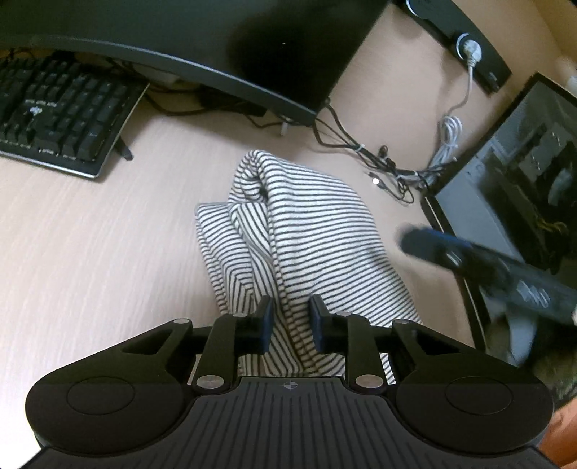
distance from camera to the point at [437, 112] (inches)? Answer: Around 16.7 in
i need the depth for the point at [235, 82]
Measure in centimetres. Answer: Around 21.2 cm
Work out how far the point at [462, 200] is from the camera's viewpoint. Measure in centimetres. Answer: Around 42.4 cm
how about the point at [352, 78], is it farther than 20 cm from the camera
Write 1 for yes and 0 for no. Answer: 1
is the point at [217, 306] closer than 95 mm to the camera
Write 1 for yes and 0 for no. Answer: 0
